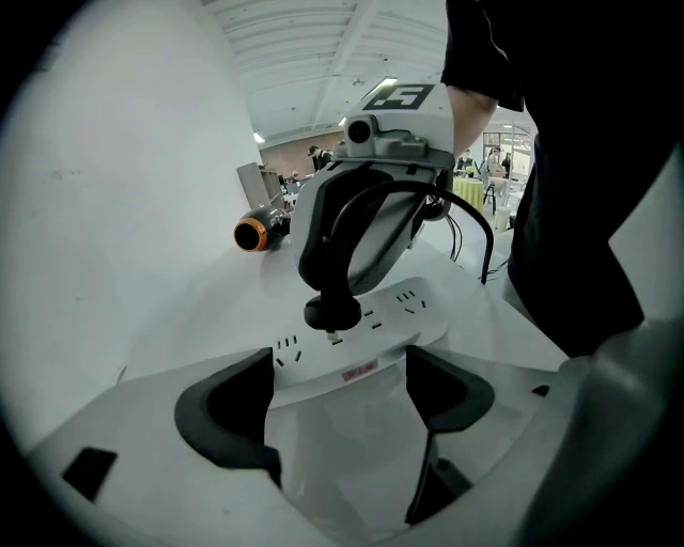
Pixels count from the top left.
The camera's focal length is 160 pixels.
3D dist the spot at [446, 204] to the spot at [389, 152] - 72 millimeters
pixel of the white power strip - [369, 331]
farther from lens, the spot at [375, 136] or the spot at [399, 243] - the spot at [375, 136]
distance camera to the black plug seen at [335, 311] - 104 millimeters
